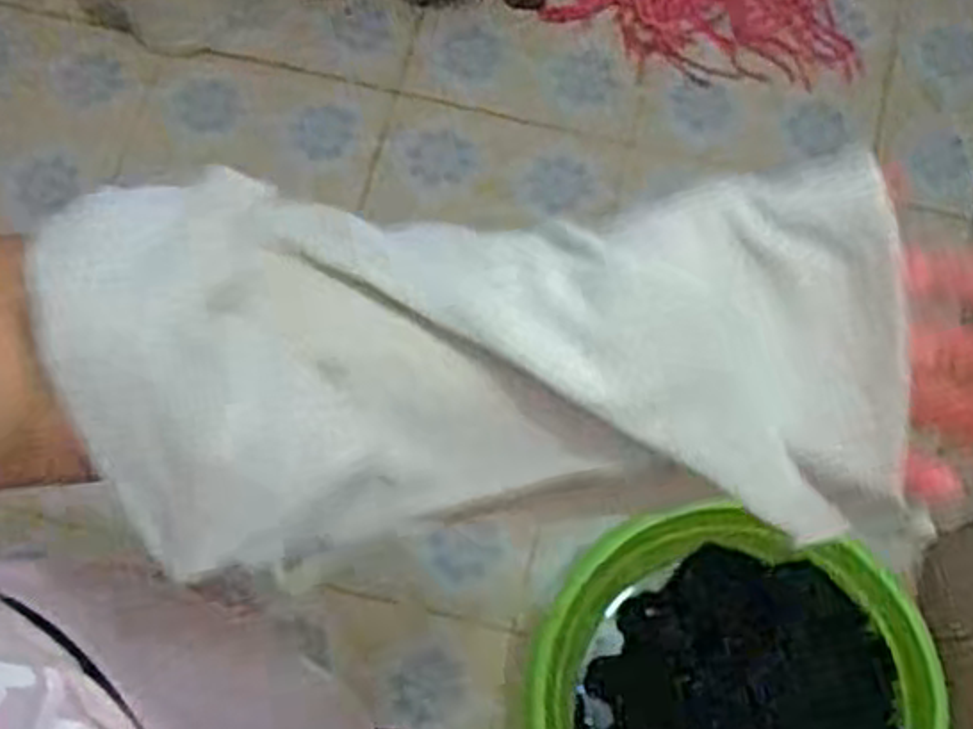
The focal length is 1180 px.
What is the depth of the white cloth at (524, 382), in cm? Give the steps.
Opposite edges: (50, 382), (908, 360)
True size ≈ 28.1 cm
Size in the image = √((908 − 50)² + (382 − 360)²) = 858 px
Depth = focal length × true size ÷ size in the image = 1180 × 28.1 ÷ 858 = 38.6 cm
